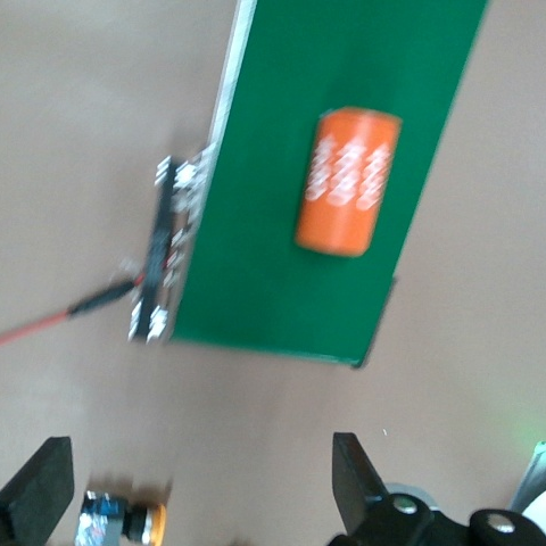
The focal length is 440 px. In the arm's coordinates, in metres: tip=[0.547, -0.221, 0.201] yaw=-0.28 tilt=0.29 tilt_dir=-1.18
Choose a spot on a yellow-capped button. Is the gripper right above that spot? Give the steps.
Yellow-capped button: pixel (122, 527)
Going straight down, the gripper lands at: (178, 307)
Gap right in the image ≈ -0.061 m
Gap up in the image ≈ -0.228 m
Image right, in the arm's axes = (cos(yaw), sin(yaw)) = (cos(-0.28), sin(-0.28)) = (0.961, -0.276)
Image up, in the arm's axes = (-sin(yaw), cos(yaw)) = (0.276, 0.961)
Move = gap right × image right + gap up × image up = -0.061 × (0.961, -0.276) + (-0.228) × (0.276, 0.961) = (-0.122, -0.202) m
New position = tip + move = (0.547, -0.221) + (-0.122, -0.202) = (0.425, -0.423) m
Length of the move = √((-0.122)² + (-0.202)²) = 0.236 m
Lined up (within 0.02 m)? 0.236 ≥ 0.02, so no
